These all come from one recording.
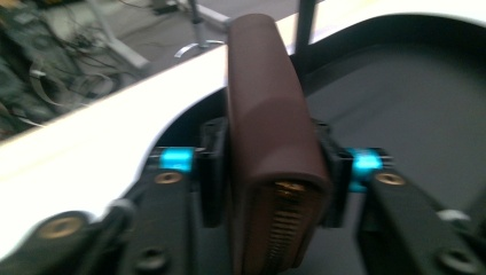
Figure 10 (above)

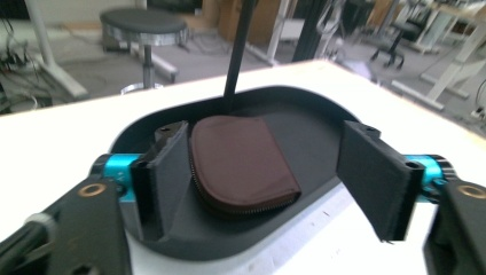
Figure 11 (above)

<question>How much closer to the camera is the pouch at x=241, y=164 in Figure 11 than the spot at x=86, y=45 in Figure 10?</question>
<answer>131.2 centimetres</answer>
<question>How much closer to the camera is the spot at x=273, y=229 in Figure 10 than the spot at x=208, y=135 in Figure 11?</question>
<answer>15.2 centimetres</answer>
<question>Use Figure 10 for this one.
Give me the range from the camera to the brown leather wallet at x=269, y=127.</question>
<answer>approximately 8.4 centimetres</answer>
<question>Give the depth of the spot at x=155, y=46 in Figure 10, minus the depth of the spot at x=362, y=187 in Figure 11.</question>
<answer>138.3 centimetres</answer>
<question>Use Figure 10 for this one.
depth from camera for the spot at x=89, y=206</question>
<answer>approximately 15.9 centimetres</answer>
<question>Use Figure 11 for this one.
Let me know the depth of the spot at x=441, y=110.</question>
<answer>approximately 231.2 centimetres</answer>
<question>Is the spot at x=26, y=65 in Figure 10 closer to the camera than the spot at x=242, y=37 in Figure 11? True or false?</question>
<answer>false</answer>
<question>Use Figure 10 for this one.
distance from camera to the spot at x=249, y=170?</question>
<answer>approximately 7.6 centimetres</answer>
